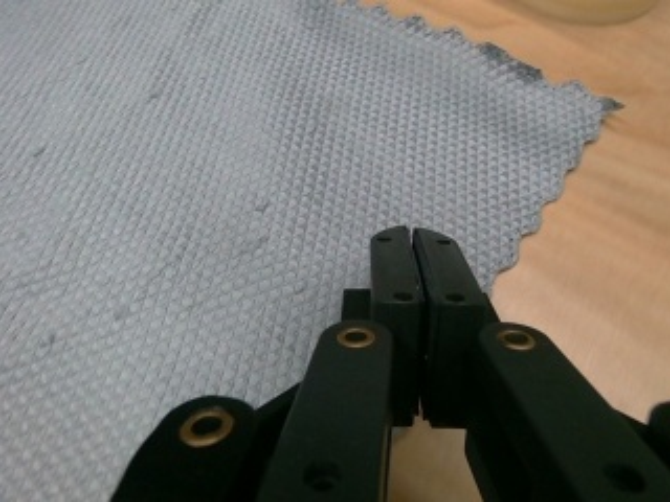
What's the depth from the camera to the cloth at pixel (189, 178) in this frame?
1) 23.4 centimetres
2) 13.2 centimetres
2)
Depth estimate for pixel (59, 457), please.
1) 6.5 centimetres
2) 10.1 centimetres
2)
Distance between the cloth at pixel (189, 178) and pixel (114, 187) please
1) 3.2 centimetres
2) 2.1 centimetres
2)
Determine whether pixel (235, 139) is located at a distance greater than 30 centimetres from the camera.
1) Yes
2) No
2)
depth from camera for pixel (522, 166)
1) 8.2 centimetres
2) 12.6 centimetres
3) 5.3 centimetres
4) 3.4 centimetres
2)
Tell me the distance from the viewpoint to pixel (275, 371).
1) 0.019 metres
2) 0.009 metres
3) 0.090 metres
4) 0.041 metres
3)
